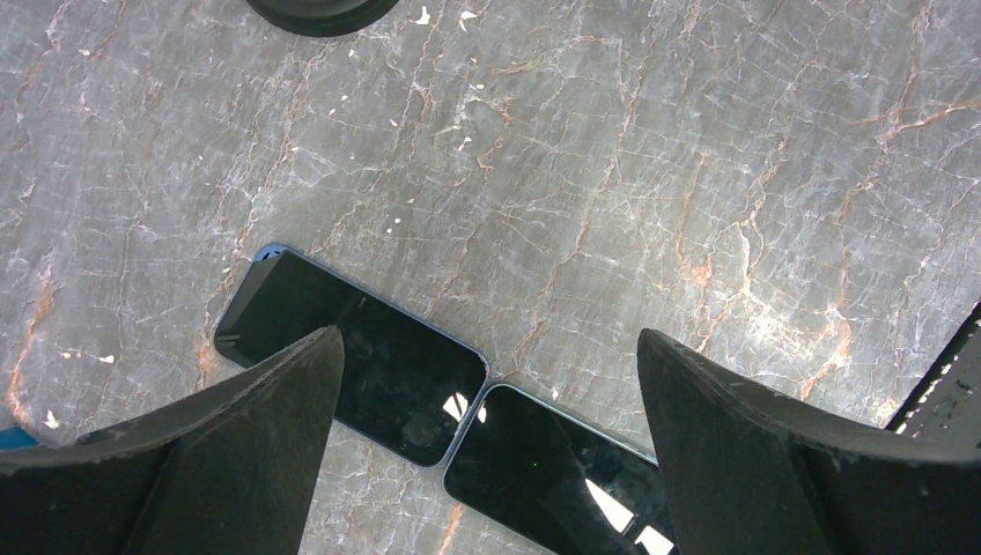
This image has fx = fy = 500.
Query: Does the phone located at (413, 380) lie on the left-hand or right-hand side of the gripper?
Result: left
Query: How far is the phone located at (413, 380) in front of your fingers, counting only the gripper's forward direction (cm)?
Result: 5.3
